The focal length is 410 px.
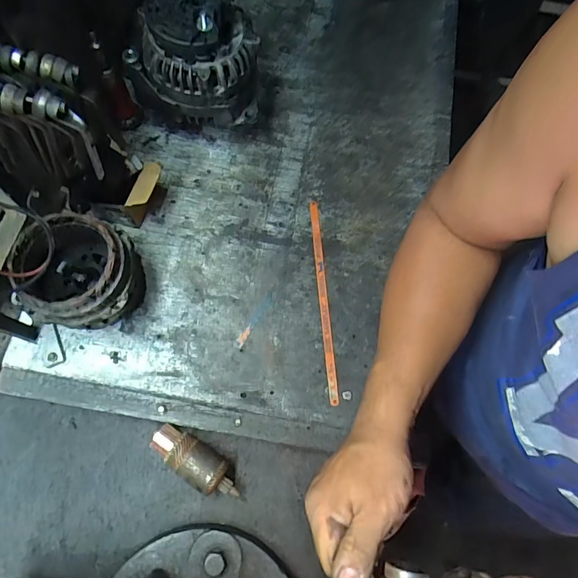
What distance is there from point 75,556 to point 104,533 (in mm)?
40

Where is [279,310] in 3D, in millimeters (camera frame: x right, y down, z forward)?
(-13, 31, 580)

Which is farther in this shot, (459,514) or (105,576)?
(459,514)

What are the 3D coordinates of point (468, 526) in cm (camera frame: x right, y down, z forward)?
(32.6, 43.2, 73.9)

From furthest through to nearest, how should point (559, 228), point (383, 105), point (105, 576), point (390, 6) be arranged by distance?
1. point (390, 6)
2. point (383, 105)
3. point (105, 576)
4. point (559, 228)

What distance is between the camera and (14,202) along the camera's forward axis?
1.635 feet

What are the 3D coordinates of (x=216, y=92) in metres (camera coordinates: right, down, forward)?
(-0.097, -0.263, 0.544)

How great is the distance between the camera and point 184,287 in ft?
1.93

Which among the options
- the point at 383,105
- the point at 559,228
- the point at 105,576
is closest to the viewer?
the point at 559,228

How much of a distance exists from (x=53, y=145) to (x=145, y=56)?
0.20 meters

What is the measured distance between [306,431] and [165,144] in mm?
493

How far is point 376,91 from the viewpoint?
2.365ft

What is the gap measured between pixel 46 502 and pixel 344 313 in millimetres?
463

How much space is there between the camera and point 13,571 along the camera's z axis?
497mm

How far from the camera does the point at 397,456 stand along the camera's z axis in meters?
0.32

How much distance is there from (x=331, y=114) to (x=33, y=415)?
654 millimetres

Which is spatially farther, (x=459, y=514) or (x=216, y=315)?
(x=459, y=514)

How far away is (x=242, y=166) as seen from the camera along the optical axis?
66.1cm

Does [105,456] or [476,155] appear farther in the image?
[105,456]

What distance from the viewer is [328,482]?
31.8 cm

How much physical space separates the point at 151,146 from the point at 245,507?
0.56 metres

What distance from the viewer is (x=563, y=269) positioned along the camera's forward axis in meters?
0.26

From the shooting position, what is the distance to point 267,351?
56.6cm
